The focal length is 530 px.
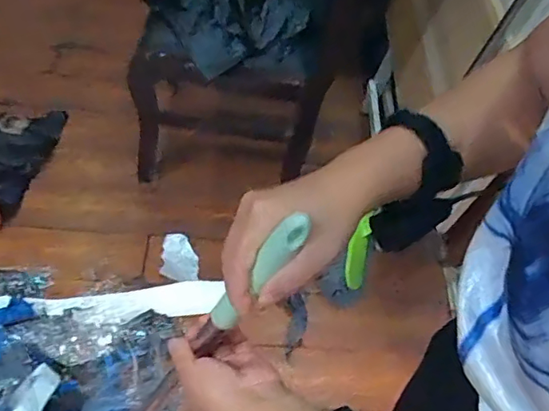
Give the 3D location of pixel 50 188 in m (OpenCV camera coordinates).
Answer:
(-0.596, -0.044, 1.406)

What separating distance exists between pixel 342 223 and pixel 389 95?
1.400 m

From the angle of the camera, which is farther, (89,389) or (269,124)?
(269,124)

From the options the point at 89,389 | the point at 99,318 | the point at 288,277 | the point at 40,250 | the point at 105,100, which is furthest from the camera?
the point at 105,100

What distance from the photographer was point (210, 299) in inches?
50.44

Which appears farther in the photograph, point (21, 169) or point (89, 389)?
point (21, 169)

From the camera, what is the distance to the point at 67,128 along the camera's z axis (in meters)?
1.466

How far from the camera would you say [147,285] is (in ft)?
4.287

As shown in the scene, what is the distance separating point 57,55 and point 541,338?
1779mm

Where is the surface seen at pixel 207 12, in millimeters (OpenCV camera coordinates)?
(-153, -437, 1229)

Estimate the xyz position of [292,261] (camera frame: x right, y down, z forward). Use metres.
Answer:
(0.012, 0.037, 0.347)

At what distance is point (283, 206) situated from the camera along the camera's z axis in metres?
0.348

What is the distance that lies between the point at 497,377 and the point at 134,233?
3.962 ft

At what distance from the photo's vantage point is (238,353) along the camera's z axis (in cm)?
44.7

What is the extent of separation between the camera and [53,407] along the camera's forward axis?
103.8cm

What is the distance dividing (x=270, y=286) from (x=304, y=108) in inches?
38.29

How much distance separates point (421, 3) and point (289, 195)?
42.12 inches

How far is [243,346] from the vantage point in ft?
1.488

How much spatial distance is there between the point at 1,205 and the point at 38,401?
0.587 meters

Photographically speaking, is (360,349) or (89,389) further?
(360,349)

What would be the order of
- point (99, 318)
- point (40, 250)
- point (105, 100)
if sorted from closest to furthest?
1. point (99, 318)
2. point (40, 250)
3. point (105, 100)

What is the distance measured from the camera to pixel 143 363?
1.132 m

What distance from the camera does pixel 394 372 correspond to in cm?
127.0
